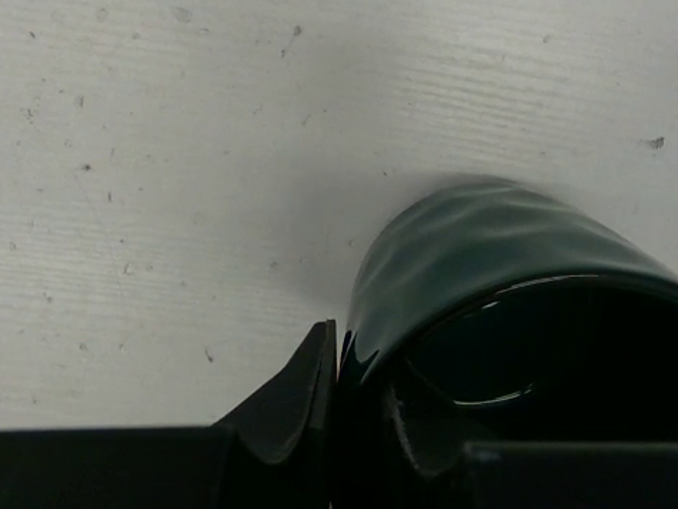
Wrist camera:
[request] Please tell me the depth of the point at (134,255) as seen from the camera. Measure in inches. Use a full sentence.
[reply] Looking through the camera, the point at (134,255) is about 7.3 inches away.
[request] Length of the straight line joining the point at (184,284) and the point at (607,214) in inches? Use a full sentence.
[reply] Taking depth into account, the point at (184,284) and the point at (607,214) are 5.5 inches apart.
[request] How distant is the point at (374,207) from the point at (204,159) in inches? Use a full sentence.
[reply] The estimated distance from the point at (374,207) to the point at (204,159) is 2.2 inches.
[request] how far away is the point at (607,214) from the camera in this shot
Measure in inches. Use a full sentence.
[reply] Measured from the camera, the point at (607,214) is 7.0 inches away.
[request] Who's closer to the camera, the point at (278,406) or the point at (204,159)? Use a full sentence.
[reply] Of the point at (278,406) and the point at (204,159), the one in front from the camera's view is the point at (278,406).
